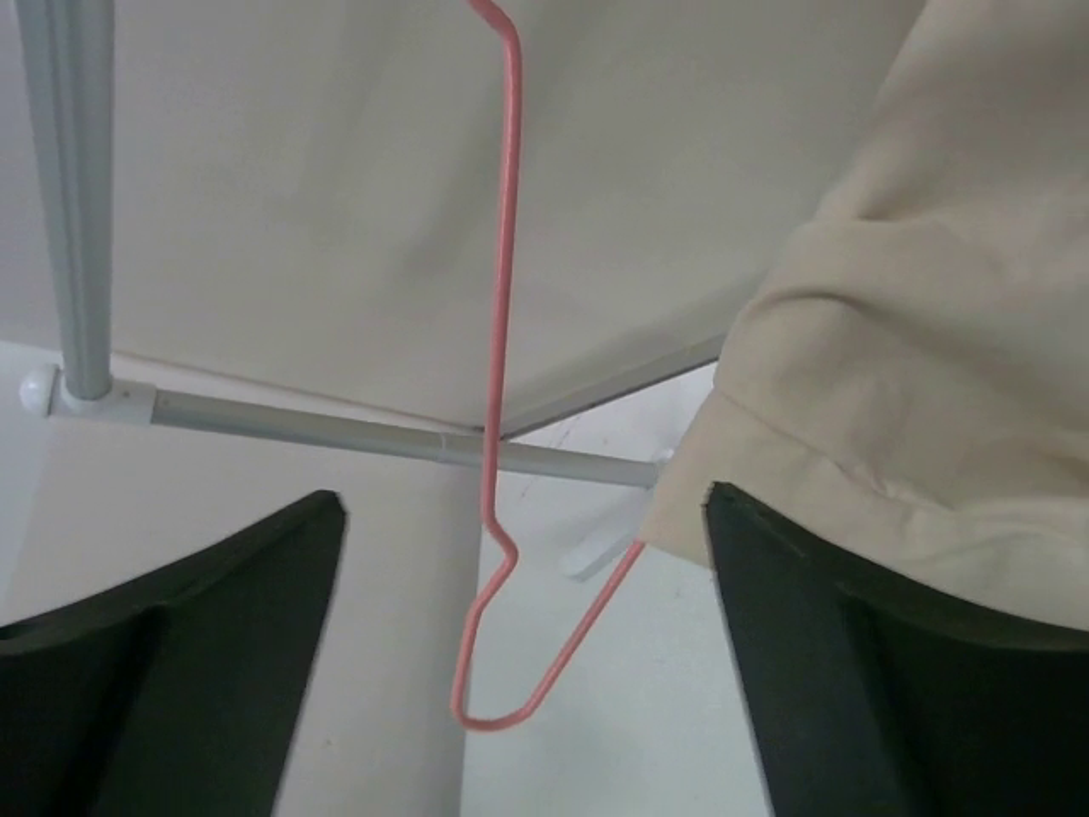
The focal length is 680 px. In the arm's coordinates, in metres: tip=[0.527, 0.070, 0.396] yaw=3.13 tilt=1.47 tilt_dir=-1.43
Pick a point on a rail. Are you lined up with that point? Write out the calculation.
Rail: pixel (341, 424)
Going straight down, the gripper lands: right of the image
Error right in the image ≈ -0.283 m
Error up in the image ≈ 0.158 m
Image right, in the arm's axes = (cos(yaw), sin(yaw)) = (cos(3.13), sin(3.13)) = (-1.000, 0.012)
Image up, in the arm's axes = (-sin(yaw), cos(yaw)) = (-0.012, -1.000)
Move = error right * image right + error up * image up = -0.283 * (-1.000, 0.012) + 0.158 * (-0.012, -1.000) = (0.281, -0.161) m
New position = tip + move = (0.527, 0.070) + (0.281, -0.161) = (0.808, -0.091) m
Distance to move = sqrt(0.281^2 + (-0.161)^2) = 0.324 m
Lined up (within 0.02 m)? 0.324 >= 0.02, so no
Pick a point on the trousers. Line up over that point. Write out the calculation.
Trousers: pixel (919, 341)
Going straight down, the gripper lands: right of the image
Error right in the image ≈ 0.040 m, after correcting for the viewing angle (in raw pixels, the point is left of the landing spot)
Error up in the image ≈ 0.062 m
Image right, in the arm's axes = (cos(yaw), sin(yaw)) = (cos(3.13), sin(3.13)) = (-1.000, 0.012)
Image up, in the arm's axes = (-sin(yaw), cos(yaw)) = (-0.012, -1.000)
Move = error right * image right + error up * image up = 0.040 * (-1.000, 0.012) + 0.062 * (-0.012, -1.000) = (-0.041, -0.062) m
New position = tip + move = (0.527, 0.070) + (-0.041, -0.062) = (0.486, 0.008) m
Distance to move = sqrt((-0.041)^2 + (-0.062)^2) = 0.074 m
Lined up to begin with (within 0.02 m)? 0.074 >= 0.02, so no
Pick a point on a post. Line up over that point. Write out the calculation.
Post: pixel (68, 188)
Going straight down, the gripper lands: right of the image
Error right in the image ≈ -0.084 m
Error up in the image ≈ 0.109 m
Image right, in the arm's axes = (cos(yaw), sin(yaw)) = (cos(3.13), sin(3.13)) = (-1.000, 0.012)
Image up, in the arm's axes = (-sin(yaw), cos(yaw)) = (-0.012, -1.000)
Move = error right * image right + error up * image up = -0.084 * (-1.000, 0.012) + 0.109 * (-0.012, -1.000) = (0.083, -0.110) m
New position = tip + move = (0.527, 0.070) + (0.083, -0.110) = (0.610, -0.040) m
Distance to move = sqrt(0.083^2 + (-0.110)^2) = 0.138 m
Lined up to begin with (within 0.02 m)? 0.138 >= 0.02, so no
